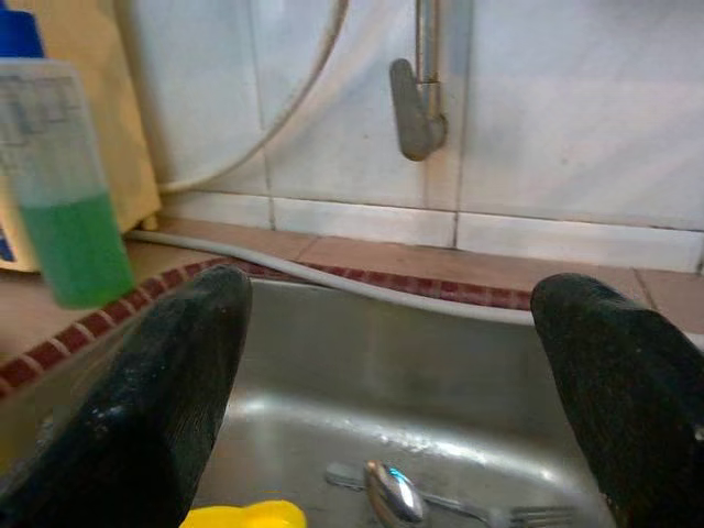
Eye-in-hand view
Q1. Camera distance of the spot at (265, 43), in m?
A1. around 0.392 m

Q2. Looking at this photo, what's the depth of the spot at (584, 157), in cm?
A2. around 34.6 cm

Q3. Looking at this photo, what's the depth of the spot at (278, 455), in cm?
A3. around 38.6 cm

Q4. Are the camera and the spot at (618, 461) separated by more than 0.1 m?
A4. no

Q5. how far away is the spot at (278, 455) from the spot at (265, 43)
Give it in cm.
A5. around 36.6 cm

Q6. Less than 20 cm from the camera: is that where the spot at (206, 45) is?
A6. no

